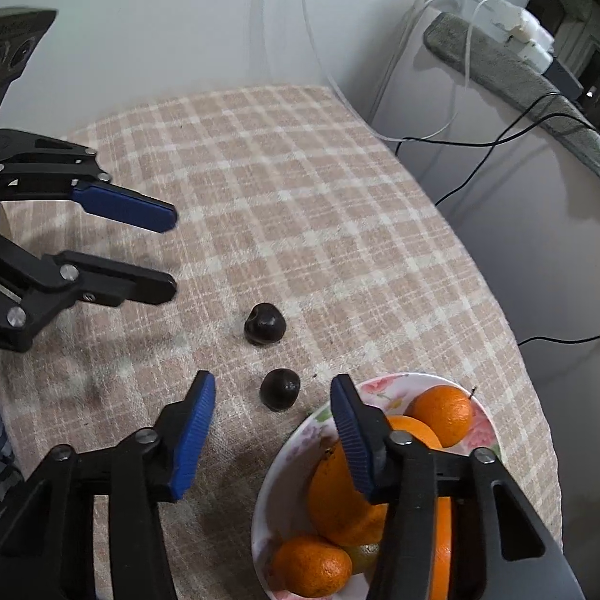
Operator: Is the beige checked cloth at x=301, y=214 located up or down from the smooth dark round fruit at x=279, y=388, as seen in the picture?
Robot: Up
Operator: For moving the biggest orange at x=344, y=517 to the smooth dark round fruit at x=279, y=388, state the direction in the image: up or down.
Robot: Up
Operator: where is the beige checked cloth at x=301, y=214 relative to the floral plate at x=279, y=517 in camera left/right, up/down, forward/back terms? Report lengths in m.
Robot: Right 0.021 m, up 0.189 m and forward 0.111 m
Operator: Would getting the biggest orange at x=344, y=517 to the beige checked cloth at x=301, y=214 involve moving it closer to the camera or farther from the camera?
Robot: Farther
